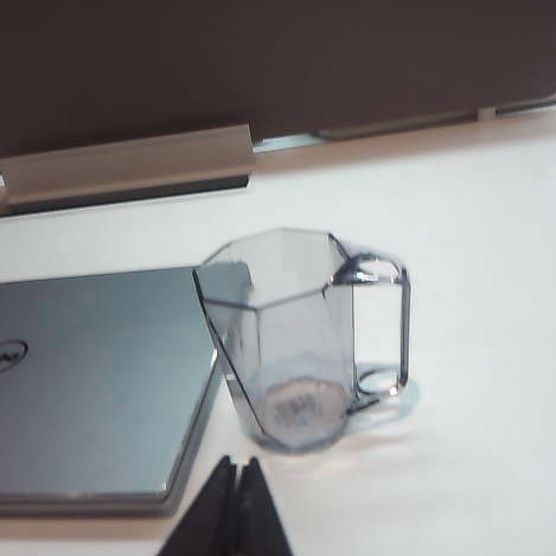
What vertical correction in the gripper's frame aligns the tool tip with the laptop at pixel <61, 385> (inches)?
down by 6.4 in
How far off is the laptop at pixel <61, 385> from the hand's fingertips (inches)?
about 11.4 in
